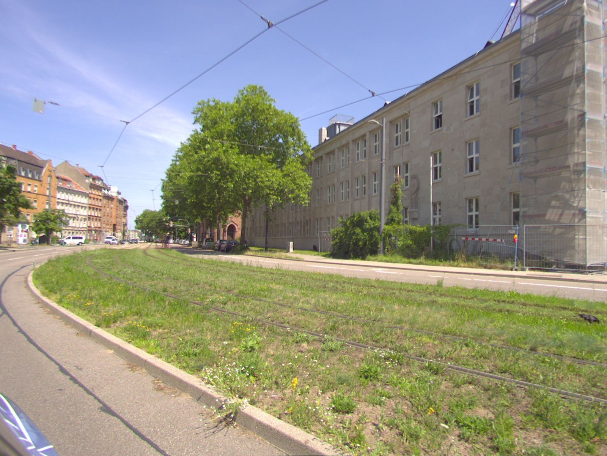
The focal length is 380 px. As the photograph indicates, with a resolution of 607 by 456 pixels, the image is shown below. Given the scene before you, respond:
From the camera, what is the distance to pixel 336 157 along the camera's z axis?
41.0 m

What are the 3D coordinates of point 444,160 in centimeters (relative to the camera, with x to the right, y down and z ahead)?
(957, -443, 2533)

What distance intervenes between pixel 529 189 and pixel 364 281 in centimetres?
1072

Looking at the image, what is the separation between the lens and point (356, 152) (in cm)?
3788

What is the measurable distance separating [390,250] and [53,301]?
755 inches

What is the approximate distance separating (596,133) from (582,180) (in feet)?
14.3

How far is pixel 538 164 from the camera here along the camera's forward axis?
18.7m

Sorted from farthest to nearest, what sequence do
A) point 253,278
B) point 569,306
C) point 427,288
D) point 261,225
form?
point 261,225 → point 253,278 → point 427,288 → point 569,306

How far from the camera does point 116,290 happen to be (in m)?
9.25

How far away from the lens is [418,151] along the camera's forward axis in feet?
91.7

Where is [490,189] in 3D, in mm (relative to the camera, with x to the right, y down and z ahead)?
(10901, -2180, 21703)

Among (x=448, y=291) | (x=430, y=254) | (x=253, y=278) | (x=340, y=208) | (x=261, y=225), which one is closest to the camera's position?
(x=448, y=291)

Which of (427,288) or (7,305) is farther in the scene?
(427,288)

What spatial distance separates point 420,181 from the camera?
27.6 meters

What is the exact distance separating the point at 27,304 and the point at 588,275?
18.4 metres

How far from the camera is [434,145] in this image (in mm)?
26270

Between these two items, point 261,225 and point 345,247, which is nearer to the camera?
point 345,247

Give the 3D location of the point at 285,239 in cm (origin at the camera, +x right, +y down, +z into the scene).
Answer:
(-270, 160, 5623)

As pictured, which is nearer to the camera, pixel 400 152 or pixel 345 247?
pixel 345 247

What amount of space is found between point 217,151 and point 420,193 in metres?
19.1

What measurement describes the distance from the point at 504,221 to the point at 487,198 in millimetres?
1788

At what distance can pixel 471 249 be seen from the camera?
74.8 feet

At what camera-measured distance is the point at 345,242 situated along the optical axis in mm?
26530
